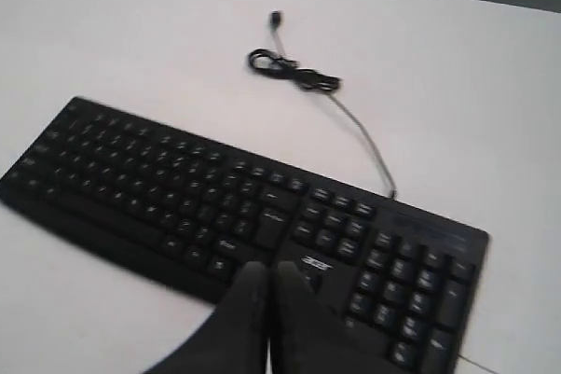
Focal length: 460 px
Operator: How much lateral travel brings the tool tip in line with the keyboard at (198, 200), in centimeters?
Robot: Left: 5.6 centimeters.
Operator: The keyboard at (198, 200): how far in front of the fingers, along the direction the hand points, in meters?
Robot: 0.281 meters.
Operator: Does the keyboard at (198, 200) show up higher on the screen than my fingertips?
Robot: Yes.
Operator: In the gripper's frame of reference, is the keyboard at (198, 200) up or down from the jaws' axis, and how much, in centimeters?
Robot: Down: 7.8 centimeters.
